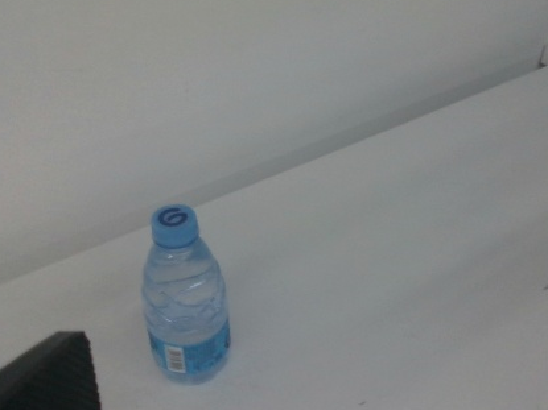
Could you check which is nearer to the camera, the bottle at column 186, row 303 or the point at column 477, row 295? the bottle at column 186, row 303
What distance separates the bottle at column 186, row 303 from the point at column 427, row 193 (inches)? 13.8 inches
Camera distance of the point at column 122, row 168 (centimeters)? 66.5 centimeters
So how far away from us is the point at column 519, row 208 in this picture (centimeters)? 65.5 centimeters
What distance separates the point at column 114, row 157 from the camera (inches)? 25.7 inches
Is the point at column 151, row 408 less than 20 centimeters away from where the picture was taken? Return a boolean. false
